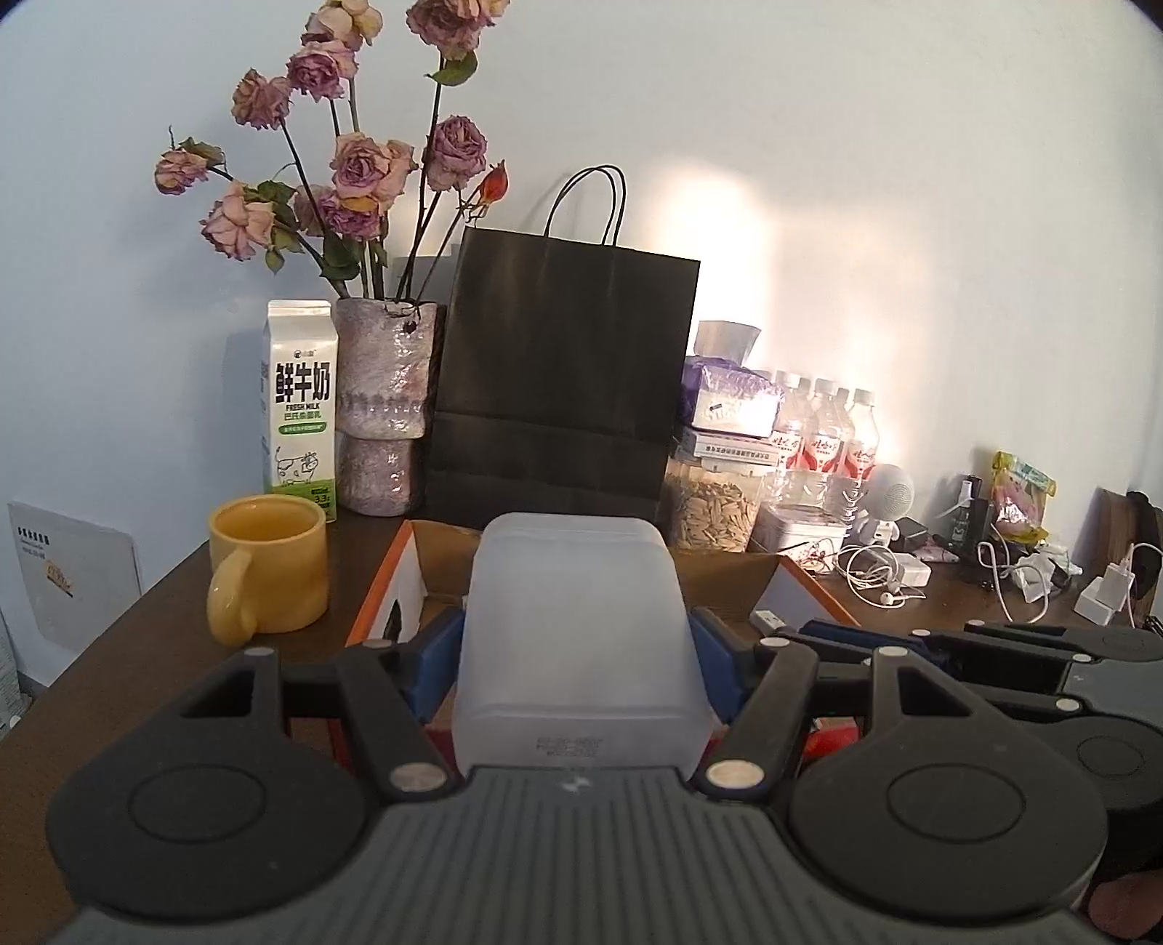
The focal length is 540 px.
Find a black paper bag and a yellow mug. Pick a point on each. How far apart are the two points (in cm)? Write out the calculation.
Black paper bag: pixel (563, 339), depth ~ 55.5 cm
Yellow mug: pixel (260, 598), depth ~ 33.3 cm
Difference in the image plane ~ 31.4 cm
Depth difference = 55.5 - 33.3 = 22.2 cm
Straight-line distance = sqrt(difference in the image plane**2 + depth difference**2) = sqrt(31.4**2 + 22.2**2) = 38.5 cm
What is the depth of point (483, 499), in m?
0.59
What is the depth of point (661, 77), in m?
0.56
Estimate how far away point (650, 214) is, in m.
0.61
